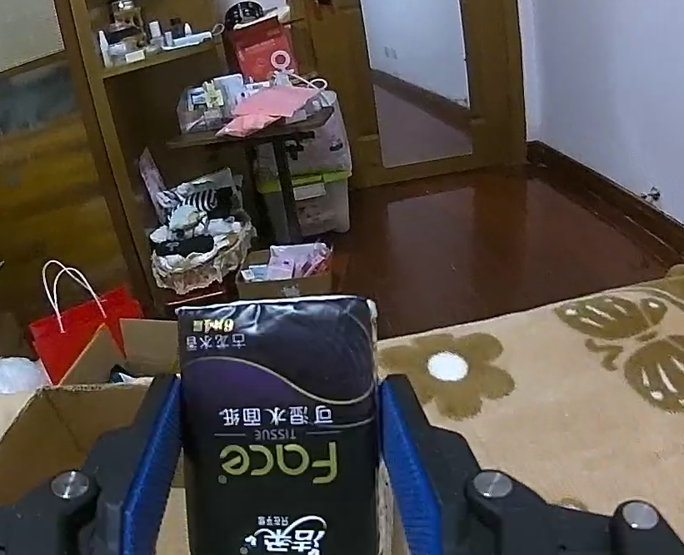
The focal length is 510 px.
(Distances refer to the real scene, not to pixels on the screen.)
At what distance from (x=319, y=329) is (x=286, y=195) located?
4.118 ft

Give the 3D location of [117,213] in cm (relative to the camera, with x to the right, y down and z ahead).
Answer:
(-59.9, -17.0, 127.6)

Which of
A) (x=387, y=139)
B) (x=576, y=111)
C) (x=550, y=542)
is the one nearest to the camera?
(x=550, y=542)

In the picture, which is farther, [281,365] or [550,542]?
[281,365]

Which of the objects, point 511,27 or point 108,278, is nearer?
point 108,278

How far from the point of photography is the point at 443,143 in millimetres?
2059

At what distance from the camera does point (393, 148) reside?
2022 mm

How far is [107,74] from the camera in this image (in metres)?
1.10

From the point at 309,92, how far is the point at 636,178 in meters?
1.11

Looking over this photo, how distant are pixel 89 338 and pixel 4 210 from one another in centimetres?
74.8

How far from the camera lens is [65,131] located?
4.017 feet

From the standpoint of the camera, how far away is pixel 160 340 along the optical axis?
883 millimetres

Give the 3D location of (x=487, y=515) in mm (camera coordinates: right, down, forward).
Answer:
(23, 37, 71)

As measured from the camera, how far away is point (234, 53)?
1544mm

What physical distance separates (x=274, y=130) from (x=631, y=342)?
0.91 m

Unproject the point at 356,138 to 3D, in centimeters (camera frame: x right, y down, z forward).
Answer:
(6.0, -52.9, 191.7)

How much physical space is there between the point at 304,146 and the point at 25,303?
3.309ft

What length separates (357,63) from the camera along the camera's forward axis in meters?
1.78

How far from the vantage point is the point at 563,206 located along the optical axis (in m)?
1.76

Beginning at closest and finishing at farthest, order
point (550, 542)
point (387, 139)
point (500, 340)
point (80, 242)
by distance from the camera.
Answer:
point (550, 542), point (500, 340), point (80, 242), point (387, 139)

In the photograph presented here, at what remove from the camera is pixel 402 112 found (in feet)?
6.43

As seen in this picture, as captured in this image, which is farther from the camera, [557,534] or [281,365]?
[281,365]

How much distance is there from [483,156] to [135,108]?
4.618ft
